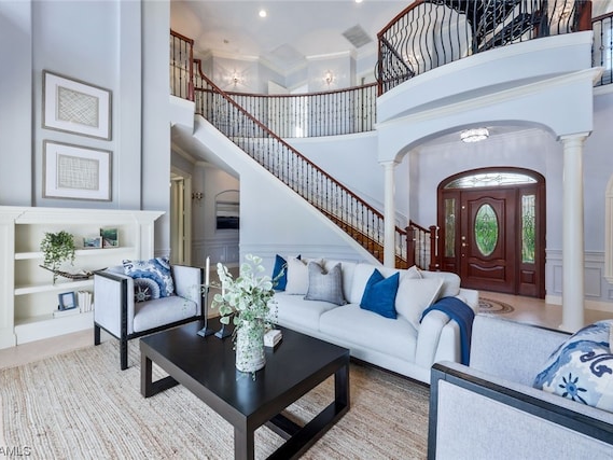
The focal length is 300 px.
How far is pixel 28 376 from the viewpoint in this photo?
92.3 inches

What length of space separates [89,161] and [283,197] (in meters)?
2.79

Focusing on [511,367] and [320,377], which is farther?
[320,377]

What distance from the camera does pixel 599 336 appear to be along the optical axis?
108 centimetres

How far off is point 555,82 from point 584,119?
0.48 metres

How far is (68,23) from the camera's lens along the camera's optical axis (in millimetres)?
3447

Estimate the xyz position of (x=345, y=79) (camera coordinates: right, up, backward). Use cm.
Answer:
(97, 379, -756)

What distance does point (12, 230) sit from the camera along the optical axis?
2.88m

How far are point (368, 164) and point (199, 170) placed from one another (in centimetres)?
401

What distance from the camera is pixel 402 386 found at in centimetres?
227

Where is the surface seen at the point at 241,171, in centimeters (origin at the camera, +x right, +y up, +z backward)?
(-119, 106, -548)

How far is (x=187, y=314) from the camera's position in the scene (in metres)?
2.96

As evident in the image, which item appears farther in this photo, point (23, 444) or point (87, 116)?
point (87, 116)

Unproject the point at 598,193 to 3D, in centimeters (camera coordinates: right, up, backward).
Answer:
(418, 52, -434)

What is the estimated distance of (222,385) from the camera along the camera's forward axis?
1519 millimetres

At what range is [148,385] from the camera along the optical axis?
2075mm

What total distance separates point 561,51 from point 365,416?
384 centimetres

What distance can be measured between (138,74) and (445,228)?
590cm

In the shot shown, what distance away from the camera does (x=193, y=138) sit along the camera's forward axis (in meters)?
5.25

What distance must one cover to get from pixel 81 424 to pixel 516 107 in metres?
4.77

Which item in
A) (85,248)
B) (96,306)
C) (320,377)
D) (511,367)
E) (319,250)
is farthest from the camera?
(319,250)

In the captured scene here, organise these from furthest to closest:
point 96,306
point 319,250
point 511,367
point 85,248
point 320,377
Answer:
point 319,250
point 85,248
point 96,306
point 320,377
point 511,367

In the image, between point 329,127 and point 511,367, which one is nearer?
point 511,367
